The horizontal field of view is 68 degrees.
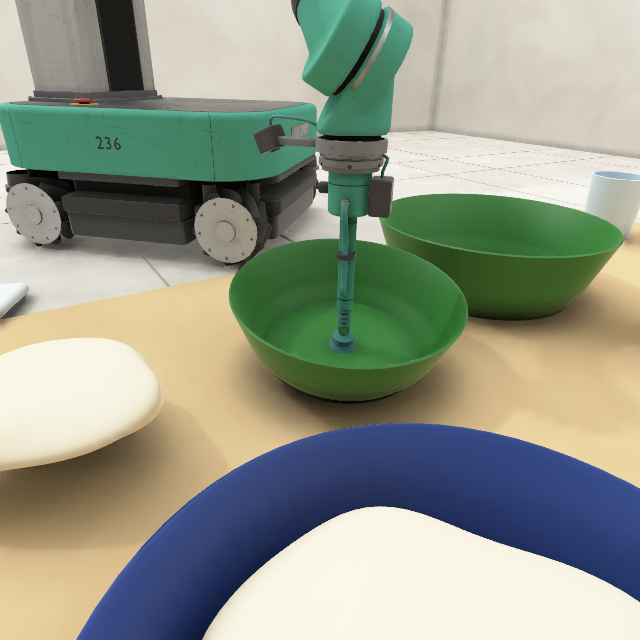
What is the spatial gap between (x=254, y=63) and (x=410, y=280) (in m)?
2.35

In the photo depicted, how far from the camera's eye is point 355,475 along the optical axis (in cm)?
30.9

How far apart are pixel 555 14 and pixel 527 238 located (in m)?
2.29

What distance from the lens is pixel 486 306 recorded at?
0.66 metres

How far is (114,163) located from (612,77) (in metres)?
2.48

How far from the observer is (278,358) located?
44.4 cm

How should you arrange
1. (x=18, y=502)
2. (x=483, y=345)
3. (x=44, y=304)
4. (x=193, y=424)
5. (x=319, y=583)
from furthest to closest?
(x=44, y=304), (x=483, y=345), (x=193, y=424), (x=18, y=502), (x=319, y=583)

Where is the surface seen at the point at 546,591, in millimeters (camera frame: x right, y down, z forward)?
(104, 124, 216)

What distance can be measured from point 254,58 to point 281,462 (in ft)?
8.75

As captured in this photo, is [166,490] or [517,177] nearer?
[166,490]

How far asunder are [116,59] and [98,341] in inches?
31.24

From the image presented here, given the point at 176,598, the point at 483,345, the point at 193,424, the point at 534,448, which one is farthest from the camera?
the point at 483,345

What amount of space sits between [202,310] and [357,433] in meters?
0.43

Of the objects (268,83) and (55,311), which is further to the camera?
(268,83)

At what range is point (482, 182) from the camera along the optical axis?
1.66 m

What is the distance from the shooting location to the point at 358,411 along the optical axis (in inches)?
19.00

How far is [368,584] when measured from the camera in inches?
8.29

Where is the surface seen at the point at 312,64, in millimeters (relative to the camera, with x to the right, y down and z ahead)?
(-6, -219, 405)

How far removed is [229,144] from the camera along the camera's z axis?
2.544 ft

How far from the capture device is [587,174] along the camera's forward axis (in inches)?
72.88

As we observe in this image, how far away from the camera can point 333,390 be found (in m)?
0.46

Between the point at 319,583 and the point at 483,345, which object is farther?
the point at 483,345

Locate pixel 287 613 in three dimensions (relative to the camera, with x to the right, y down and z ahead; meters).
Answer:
(-0.014, 0.126, 0.203)
